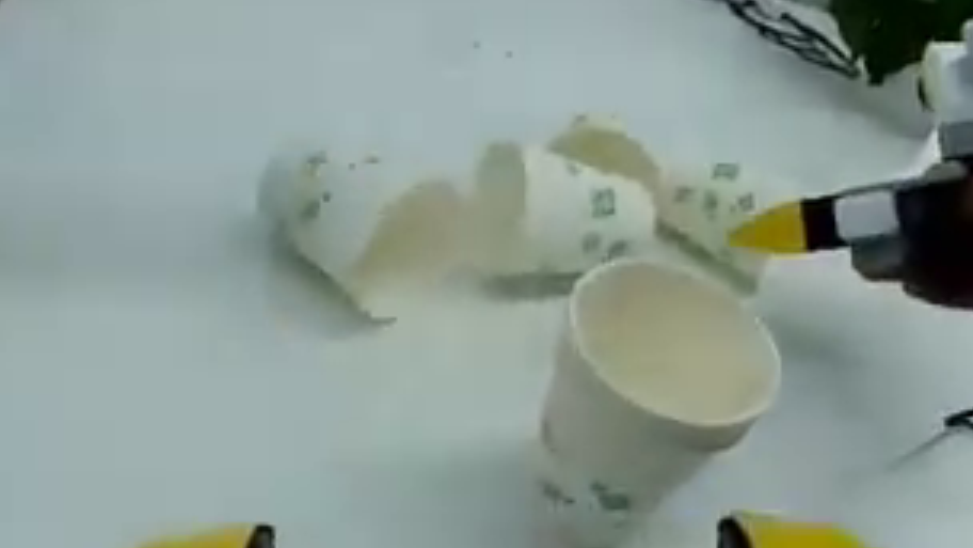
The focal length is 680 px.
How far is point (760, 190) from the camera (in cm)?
38.7
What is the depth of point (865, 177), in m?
0.622
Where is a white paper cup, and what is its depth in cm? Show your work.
Position in the image: (670, 366)
Edge pixels: (541, 480), (728, 292)
Apparent size = √((728 − 541)² + (480 − 292)²) = 265 px
Real size ≈ 9.3 cm
Distance from the camera = focal length × real size / apparent size = 680 × 9.3 / 265 = 23.9 cm
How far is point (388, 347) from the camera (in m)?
0.306
